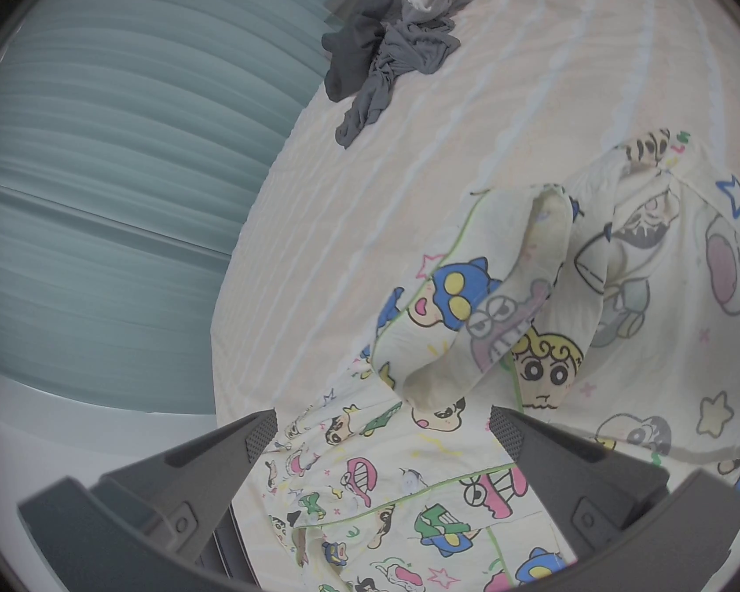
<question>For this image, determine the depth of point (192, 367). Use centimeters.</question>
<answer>152.2</answer>
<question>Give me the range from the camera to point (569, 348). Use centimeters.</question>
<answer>8.3</answer>
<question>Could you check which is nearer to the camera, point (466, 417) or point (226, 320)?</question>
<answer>point (466, 417)</answer>
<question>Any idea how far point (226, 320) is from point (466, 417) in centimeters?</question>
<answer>90.0</answer>
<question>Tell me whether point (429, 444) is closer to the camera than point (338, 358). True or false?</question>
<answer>true</answer>
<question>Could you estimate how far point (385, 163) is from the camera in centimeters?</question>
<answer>25.9</answer>
